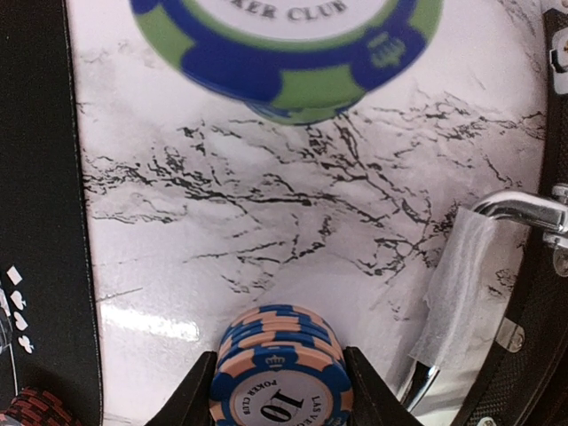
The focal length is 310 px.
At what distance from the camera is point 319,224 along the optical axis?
0.09 metres

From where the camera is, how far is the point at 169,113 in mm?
82

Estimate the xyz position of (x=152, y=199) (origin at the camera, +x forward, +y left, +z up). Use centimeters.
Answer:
(8.6, 3.7, 0.3)

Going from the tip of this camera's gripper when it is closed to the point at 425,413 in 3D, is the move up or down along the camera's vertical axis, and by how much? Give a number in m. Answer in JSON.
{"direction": "down", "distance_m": 0.034}

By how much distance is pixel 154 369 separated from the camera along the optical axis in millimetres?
95

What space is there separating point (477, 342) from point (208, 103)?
13.0cm

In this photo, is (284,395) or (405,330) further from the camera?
(405,330)

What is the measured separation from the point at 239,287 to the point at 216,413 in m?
0.04

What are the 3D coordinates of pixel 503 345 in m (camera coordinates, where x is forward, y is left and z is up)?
(0.088, -0.088, -0.052)

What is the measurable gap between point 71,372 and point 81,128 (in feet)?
0.31

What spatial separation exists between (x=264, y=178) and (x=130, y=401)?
0.342 ft

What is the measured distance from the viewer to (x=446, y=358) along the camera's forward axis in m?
0.08

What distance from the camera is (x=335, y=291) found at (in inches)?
3.58

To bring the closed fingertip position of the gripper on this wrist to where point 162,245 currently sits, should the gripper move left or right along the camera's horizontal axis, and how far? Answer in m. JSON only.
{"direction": "left", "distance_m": 0.036}

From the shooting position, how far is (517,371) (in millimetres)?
76

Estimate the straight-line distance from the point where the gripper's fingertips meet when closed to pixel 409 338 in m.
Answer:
0.05

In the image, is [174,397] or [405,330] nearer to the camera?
[174,397]

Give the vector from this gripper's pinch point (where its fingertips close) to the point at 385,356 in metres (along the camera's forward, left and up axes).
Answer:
(0.001, -0.037, 0.001)

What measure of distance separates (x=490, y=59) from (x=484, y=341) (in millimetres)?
107

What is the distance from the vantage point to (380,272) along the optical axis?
90 millimetres

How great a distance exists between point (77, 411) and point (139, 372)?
0.05 meters

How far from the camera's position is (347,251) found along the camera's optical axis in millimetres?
89

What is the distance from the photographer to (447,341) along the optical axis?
0.267 ft

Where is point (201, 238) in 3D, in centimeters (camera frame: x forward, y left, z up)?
(8.8, 2.2, -0.8)
